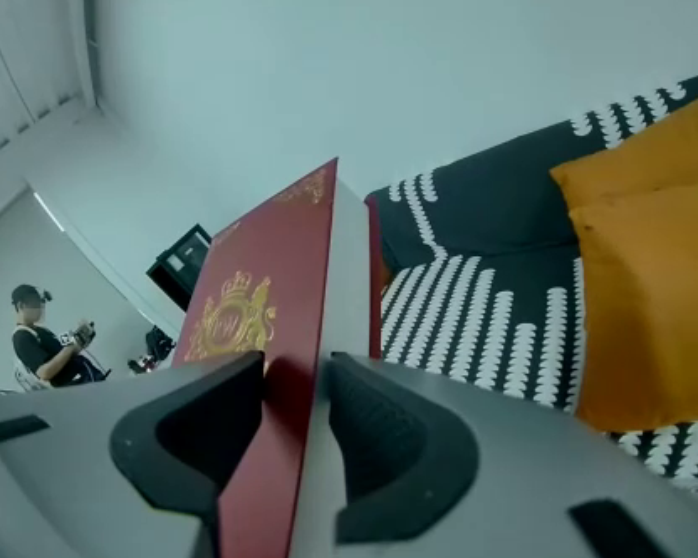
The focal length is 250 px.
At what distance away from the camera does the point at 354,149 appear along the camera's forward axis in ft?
2.717

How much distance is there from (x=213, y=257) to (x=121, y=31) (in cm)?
188.7

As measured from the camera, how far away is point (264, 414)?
4.23 inches

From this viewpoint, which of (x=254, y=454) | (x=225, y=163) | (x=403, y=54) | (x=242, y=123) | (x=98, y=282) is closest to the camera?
(x=254, y=454)

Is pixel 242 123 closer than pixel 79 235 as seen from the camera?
Yes

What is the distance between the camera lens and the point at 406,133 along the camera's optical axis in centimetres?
70.2

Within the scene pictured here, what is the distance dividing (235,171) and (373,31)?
1021 millimetres

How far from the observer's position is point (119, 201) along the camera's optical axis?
1529mm

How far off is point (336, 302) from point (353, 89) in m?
0.803

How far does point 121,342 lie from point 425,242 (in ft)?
8.439

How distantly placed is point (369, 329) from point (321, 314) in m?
0.030

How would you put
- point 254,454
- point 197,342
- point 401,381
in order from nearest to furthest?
point 401,381
point 254,454
point 197,342

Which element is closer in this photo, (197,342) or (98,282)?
(197,342)

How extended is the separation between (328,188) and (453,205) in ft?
2.348

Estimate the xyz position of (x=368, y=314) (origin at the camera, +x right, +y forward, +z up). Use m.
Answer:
(0.010, 0.129, -0.018)

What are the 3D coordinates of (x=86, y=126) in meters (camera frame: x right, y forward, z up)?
(-2.250, 1.214, 1.240)

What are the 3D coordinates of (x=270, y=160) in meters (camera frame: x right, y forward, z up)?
(-0.350, 1.039, 0.544)

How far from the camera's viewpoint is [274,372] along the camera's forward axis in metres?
0.110

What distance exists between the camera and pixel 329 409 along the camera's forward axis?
4.23 inches

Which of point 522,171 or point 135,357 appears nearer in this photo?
point 522,171

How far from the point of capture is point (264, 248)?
0.436 ft

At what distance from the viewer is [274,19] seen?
0.532 metres

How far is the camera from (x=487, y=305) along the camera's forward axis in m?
0.647
